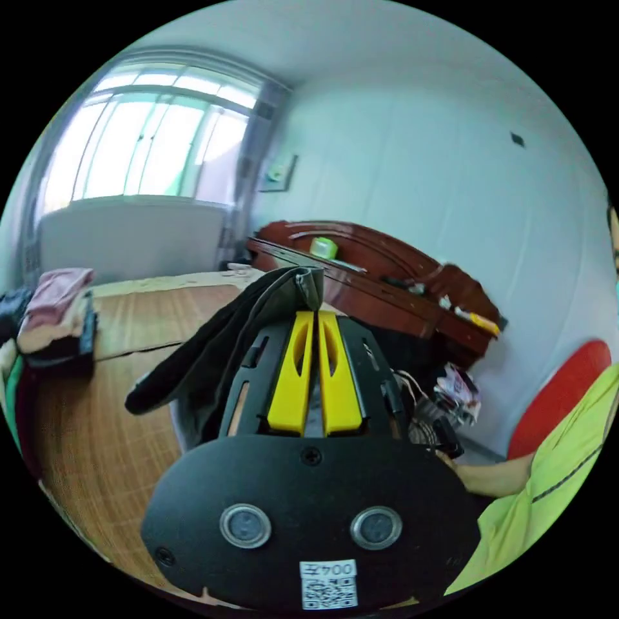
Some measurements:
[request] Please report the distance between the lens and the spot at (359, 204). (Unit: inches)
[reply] About 51.1 in.
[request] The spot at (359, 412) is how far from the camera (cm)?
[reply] About 6.4 cm.
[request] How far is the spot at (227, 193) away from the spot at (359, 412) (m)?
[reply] About 2.668 m.
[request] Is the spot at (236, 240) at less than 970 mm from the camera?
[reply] Nope.
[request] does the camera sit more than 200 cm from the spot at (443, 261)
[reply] Nope.
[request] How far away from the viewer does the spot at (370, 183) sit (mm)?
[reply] About 1197 mm.
